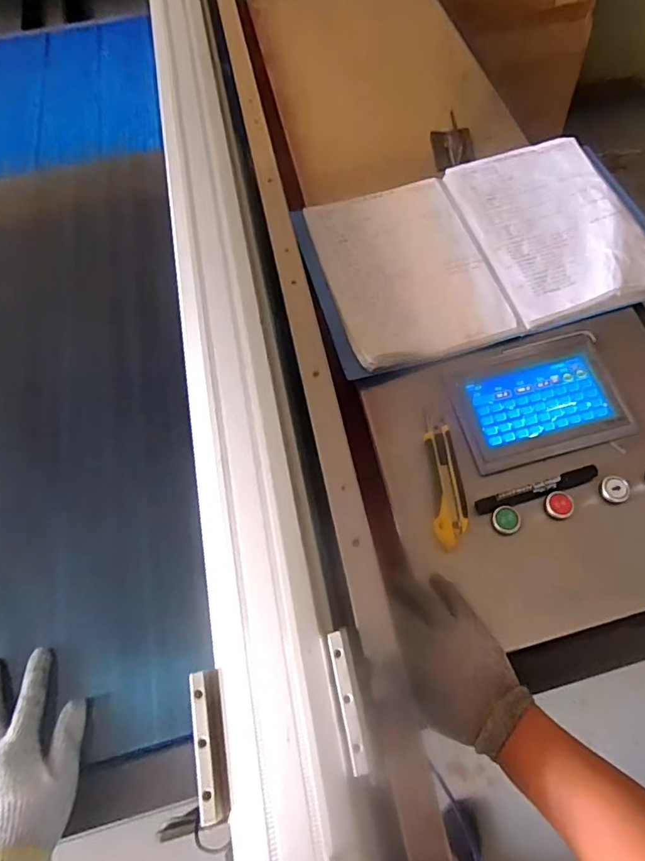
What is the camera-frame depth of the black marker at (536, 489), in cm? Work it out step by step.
Edge pixels: (475, 510), (597, 471)
Real span parallel to the image plane ≈ 13.9 cm
Span in pixels = √((597 − 475)² + (510 − 471)²) = 128 px
Focal length ≈ 490 px
Distance from the camera = focal length × real span ÷ span in pixels = 490 × 13.9 ÷ 128 = 53.2 cm
